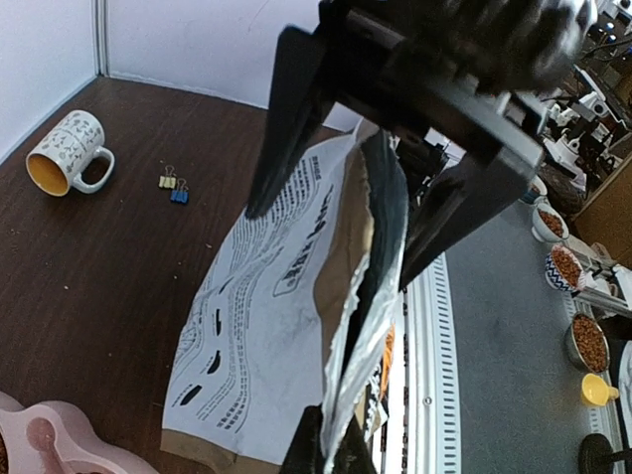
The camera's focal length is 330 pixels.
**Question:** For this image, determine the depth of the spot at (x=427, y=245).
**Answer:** 12.1 centimeters.

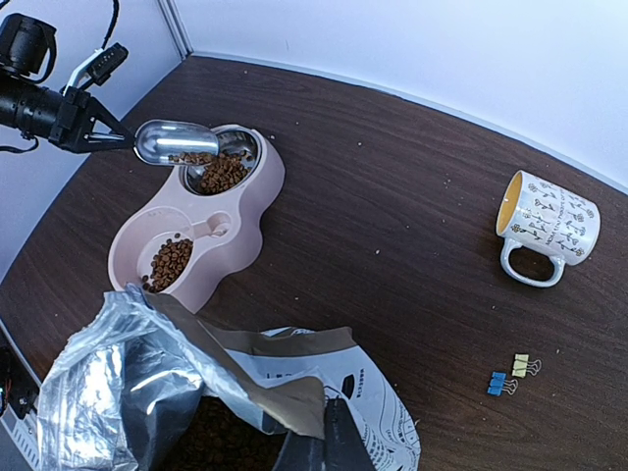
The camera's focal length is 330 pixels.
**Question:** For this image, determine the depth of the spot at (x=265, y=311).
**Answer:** 38.1 centimeters.

